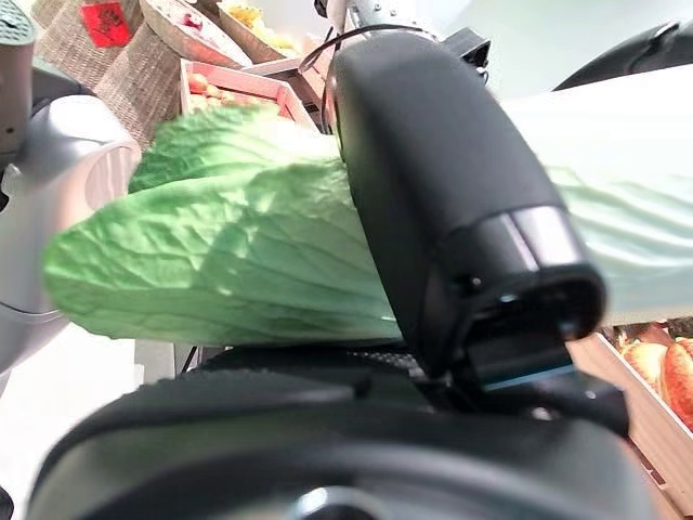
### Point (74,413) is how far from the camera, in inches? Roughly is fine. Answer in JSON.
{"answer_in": 26}

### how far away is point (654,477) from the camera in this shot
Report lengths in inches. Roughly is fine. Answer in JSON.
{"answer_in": 15}

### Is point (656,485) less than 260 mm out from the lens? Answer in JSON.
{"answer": false}

